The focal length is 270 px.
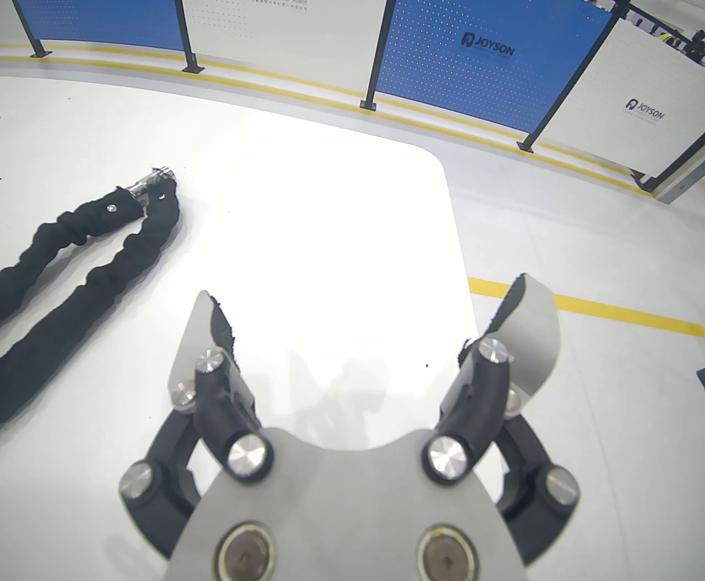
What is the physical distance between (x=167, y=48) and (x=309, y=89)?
1156 millimetres

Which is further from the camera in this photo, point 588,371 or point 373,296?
point 588,371

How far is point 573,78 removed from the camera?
1.774m

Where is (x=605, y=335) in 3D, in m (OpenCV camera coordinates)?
(1.229, 0.272, 1.224)

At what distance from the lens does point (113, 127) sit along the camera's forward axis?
321mm

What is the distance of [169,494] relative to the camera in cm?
5.8

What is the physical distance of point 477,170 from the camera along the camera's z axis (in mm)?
1859

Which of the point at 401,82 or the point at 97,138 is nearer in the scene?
the point at 97,138

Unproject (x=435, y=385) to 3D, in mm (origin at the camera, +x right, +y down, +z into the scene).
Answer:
(68, 88, 216)

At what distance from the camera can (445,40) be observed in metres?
1.730

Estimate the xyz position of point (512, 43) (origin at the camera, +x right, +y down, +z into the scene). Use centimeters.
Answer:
(108.5, -160.9, 167.1)

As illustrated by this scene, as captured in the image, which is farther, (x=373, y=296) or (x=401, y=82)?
(x=401, y=82)

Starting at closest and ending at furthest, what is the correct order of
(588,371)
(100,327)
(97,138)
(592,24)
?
(100,327), (97,138), (588,371), (592,24)

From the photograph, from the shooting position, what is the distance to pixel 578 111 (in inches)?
76.06

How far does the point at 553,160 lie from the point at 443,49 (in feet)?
4.215

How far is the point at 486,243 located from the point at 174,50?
272.3 centimetres

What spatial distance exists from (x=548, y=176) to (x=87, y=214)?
2.613m

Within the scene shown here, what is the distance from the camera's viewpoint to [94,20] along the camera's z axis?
169.8cm

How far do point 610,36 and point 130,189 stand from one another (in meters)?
2.774

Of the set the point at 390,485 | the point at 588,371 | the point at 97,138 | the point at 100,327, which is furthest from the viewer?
the point at 588,371

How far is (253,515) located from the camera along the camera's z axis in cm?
4.6

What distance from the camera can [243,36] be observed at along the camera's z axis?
1.804 m
